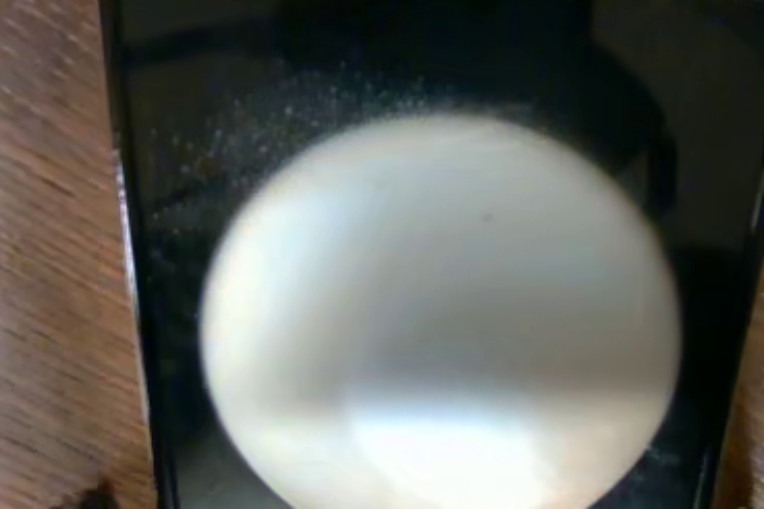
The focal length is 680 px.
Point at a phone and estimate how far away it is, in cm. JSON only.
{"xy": [617, 38], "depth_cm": 7.1}
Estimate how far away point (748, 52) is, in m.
0.072
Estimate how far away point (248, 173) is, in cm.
7.5
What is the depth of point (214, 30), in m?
0.070
